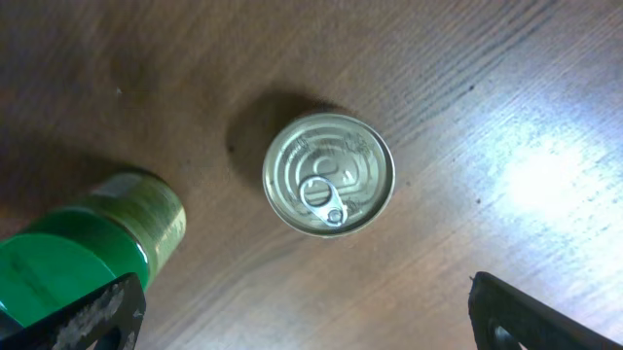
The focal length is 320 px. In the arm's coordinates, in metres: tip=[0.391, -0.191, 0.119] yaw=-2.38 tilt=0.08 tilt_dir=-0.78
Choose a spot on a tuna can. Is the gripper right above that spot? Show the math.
Tuna can: at (329, 170)
Going straight down, the gripper lands at: (310, 177)
Error right in the picture: about 0.011 m
Error up in the picture: about 0.005 m
Picture right, in the arm's axes = (cos(yaw), sin(yaw)) = (cos(-2.38), sin(-2.38)) = (-0.724, -0.690)
Picture up, in the arm's axes = (-sin(yaw), cos(yaw)) = (0.690, -0.724)
Move = error right * picture right + error up * picture up = 0.011 * (-0.724, -0.690) + 0.005 * (0.690, -0.724) = (-0.005, -0.011) m
New position = tip + move = (0.391, -0.191) + (-0.005, -0.011) = (0.386, -0.202) m
Length of the move = sqrt((-0.005)^2 + (-0.011)^2) = 0.012 m
Lined up (within 0.02 m)? 0.012 < 0.02, so yes
